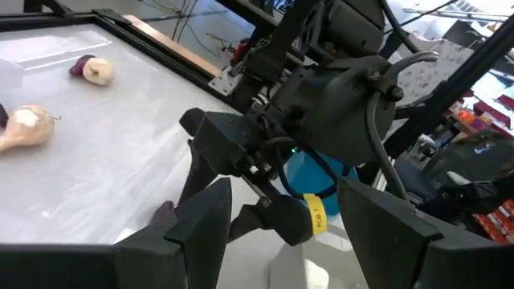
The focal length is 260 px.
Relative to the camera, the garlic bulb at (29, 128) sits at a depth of 26.7cm.
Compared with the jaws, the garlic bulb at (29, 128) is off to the left.
